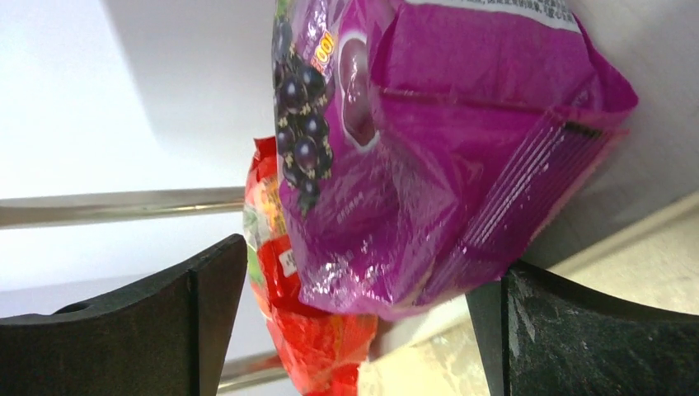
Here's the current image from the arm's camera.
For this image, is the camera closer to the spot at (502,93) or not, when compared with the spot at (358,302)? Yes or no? yes
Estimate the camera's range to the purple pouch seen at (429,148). about 2.9 in
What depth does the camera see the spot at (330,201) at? about 5.4 in
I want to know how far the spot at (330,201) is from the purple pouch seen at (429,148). about 2.8 in
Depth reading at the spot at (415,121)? about 2.8 in
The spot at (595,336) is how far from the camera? about 2.6 in
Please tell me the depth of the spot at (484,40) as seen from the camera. about 2.9 in
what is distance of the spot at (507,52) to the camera about 2.9 in
